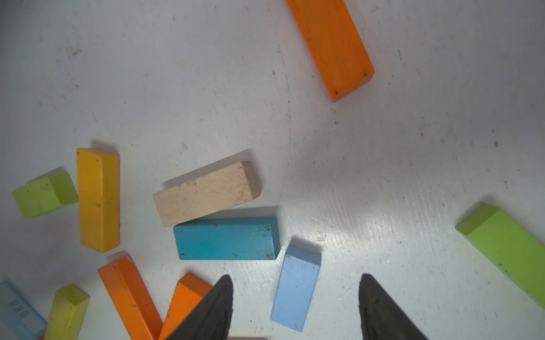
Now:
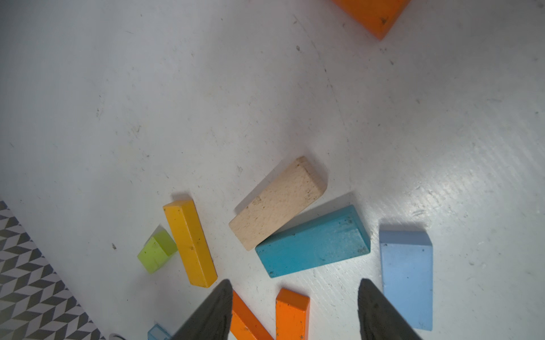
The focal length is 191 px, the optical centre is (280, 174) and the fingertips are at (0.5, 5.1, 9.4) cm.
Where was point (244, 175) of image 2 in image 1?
[187, 154]
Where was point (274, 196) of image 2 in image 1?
[210, 185]
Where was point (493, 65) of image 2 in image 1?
[390, 157]
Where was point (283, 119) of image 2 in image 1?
[242, 123]
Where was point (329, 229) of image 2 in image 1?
[249, 230]
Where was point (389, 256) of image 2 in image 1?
[288, 266]
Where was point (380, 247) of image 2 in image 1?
[284, 257]
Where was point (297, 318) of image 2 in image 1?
[193, 303]
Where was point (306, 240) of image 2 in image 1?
[226, 234]
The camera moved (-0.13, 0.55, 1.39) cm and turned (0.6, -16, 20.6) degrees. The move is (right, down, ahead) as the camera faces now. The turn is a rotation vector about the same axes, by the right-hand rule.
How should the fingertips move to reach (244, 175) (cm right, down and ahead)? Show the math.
Match in image 1: (187, 154)
Lens distortion: small
Corrected for the turn = (187, 154) rotated by (-0.6, 16, -20.6) degrees = (245, 180)
Shift in y = 180 - 175 = 5 px, too small to triangulate
Depth ~ 15.8 cm
Right of the camera = (x - centre x) * depth / focal length = (244 - 280) * 15.8 / 191 = -3.0 cm
Down from the camera = (y - centre y) * depth / focal length = (175 - 174) * 15.8 / 191 = 0.1 cm
From the fingertips = (right, down, depth) - fingertips = (-3.0, 0.1, 15.8) - (0.5, 5.1, 9.4) = (-3.5, -5.0, 6.4) cm
Between the fingers? no
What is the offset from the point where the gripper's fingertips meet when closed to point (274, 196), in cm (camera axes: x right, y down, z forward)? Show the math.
Match in image 1: (210, 185)
Lens distortion: small
Corrected for the turn = (210, 185) rotated by (-0.6, 16, -20.6) degrees = (273, 200)
Shift in y = 200 - 196 = 4 px, too small to triangulate
Depth ~ 13.9 cm
Right of the camera = (x - centre x) * depth / focal length = (274 - 280) * 13.9 / 191 = -0.4 cm
Down from the camera = (y - centre y) * depth / focal length = (196 - 174) * 13.9 / 191 = 1.6 cm
From the fingertips = (right, down, depth) - fingertips = (-0.4, 1.6, 13.9) - (0.5, 5.1, 9.4) = (-0.9, -3.5, 4.5) cm
Between the fingers? no
